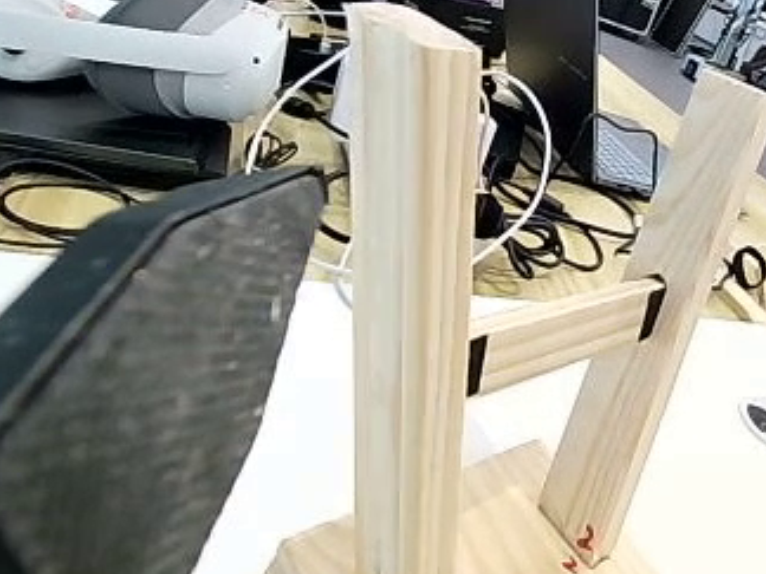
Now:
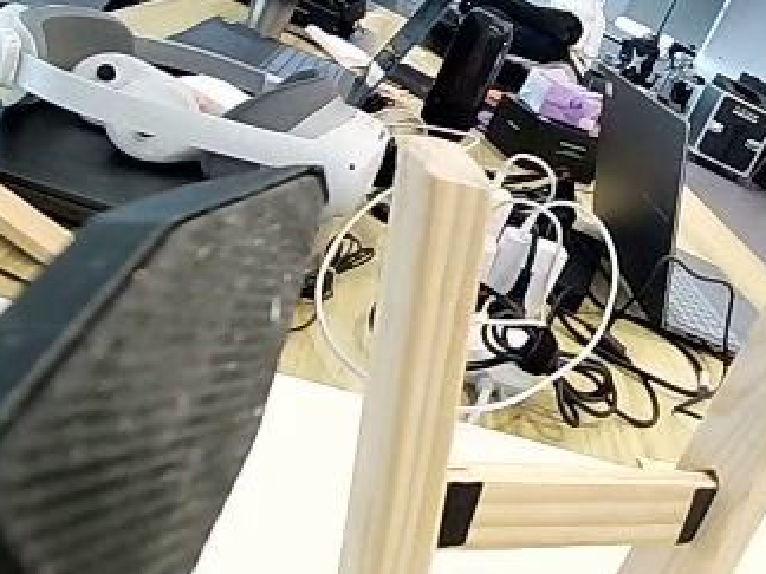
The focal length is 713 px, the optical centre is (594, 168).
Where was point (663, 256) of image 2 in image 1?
[587, 114]
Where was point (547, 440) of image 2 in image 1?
[506, 295]
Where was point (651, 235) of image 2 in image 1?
[572, 96]
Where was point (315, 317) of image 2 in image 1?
hidden
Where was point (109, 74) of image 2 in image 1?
out of view
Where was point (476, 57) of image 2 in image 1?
out of view
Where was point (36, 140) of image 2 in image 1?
out of view
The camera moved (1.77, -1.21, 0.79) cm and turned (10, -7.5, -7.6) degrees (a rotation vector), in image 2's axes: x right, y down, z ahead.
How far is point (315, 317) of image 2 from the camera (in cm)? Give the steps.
Same point in image 1: hidden, so can't triangulate
Depth by eye ≈ 52.2 cm
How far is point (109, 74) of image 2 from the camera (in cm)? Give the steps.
Same point in image 1: out of view, so can't triangulate
Depth by eye ≈ 59.7 cm
